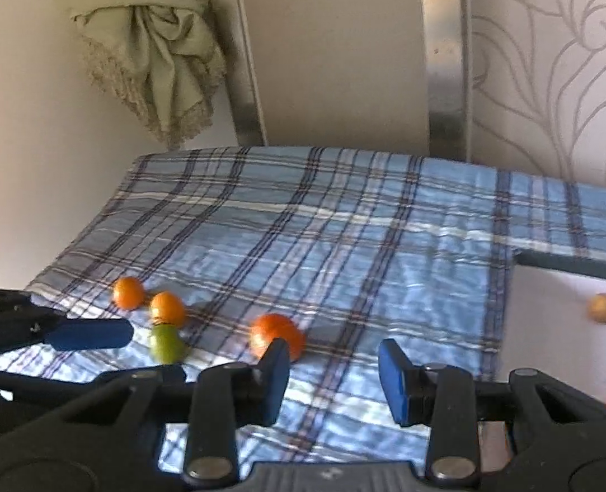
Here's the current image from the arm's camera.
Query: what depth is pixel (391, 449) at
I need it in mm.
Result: 226mm
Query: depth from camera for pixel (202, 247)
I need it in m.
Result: 0.445m
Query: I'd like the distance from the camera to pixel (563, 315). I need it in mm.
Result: 278mm
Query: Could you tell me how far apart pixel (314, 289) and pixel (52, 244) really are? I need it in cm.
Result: 46.9cm
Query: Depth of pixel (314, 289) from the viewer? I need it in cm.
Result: 36.1cm
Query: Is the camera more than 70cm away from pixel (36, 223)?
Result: no
